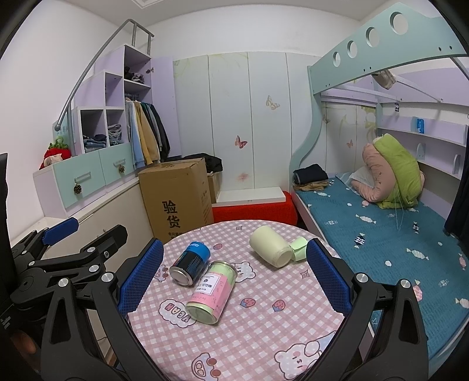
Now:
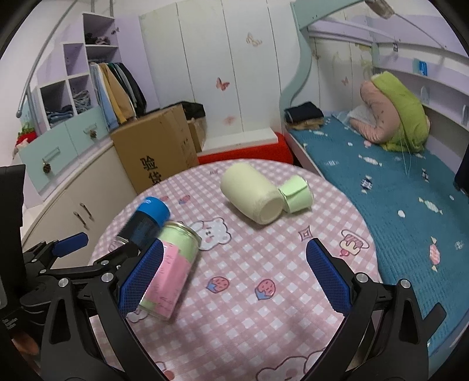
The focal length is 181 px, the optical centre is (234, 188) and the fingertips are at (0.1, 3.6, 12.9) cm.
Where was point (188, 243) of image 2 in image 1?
[231, 275]
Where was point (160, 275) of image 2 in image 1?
[216, 293]
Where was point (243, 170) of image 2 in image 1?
[267, 231]
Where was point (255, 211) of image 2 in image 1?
[274, 259]
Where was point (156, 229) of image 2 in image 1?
[202, 264]
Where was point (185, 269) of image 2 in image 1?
[228, 292]
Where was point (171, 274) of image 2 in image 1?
[222, 292]
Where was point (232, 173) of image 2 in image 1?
[259, 233]
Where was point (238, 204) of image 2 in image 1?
[262, 253]
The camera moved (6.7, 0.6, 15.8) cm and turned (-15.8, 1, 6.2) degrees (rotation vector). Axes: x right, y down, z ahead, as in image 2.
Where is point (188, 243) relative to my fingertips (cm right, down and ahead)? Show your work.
Same point in image 1: (231, 275)
Lens distortion: too large to triangulate
Depth by eye ≈ 24.2 cm
Right of the camera ≈ -6.5 cm
Down from the camera ≈ 7.8 cm
Offset = (right, down, depth) − fingertips = (-6.5, 7.8, 24.2) − (0.1, 3.6, 12.9) = (-6.6, 4.2, 11.3) cm
Between the fingers? no
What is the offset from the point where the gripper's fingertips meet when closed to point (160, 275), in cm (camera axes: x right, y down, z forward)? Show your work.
Same point in image 1: (216, 293)
Lens distortion: too large to triangulate
Depth by eye ≈ 18.7 cm
Right of the camera ≈ -9.0 cm
Down from the camera ≈ 10.6 cm
Offset = (right, down, depth) − fingertips = (-9.0, 10.6, 18.7) − (0.1, 3.6, 12.9) = (-9.1, 7.0, 5.8) cm
Between the fingers? no
